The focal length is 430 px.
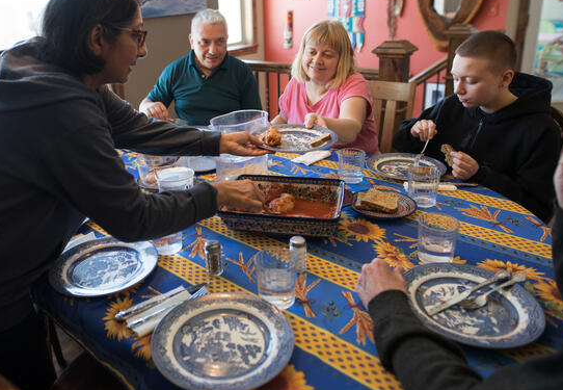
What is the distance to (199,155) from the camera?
63.2 inches

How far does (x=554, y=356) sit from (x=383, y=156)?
132cm

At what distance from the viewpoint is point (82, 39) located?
102cm

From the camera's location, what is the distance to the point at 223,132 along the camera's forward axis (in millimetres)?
1690

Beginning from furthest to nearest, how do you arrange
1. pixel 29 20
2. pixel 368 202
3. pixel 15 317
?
1. pixel 29 20
2. pixel 368 202
3. pixel 15 317

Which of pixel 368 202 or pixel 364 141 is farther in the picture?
pixel 364 141

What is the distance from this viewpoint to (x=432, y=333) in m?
0.79

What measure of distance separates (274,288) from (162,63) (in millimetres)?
3307

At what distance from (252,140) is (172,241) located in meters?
0.61

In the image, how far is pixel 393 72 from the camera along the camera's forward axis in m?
3.27

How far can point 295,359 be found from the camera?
83cm

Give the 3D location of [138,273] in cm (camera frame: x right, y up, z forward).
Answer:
(-37, -20, 110)

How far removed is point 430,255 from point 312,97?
1.55 metres

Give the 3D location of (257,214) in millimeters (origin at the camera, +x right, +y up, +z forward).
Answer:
(-70, -56, 1223)

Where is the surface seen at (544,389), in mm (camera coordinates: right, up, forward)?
(341, -252, 583)

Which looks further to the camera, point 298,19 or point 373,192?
point 298,19

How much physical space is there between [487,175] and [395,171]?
0.34 meters

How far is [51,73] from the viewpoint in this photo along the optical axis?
3.24ft

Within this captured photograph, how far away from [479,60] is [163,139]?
1309mm

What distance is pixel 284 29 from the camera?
595 centimetres

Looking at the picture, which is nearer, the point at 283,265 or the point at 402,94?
the point at 283,265

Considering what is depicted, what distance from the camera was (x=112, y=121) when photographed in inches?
59.4

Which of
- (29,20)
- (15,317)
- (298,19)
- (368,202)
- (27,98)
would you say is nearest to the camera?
(27,98)
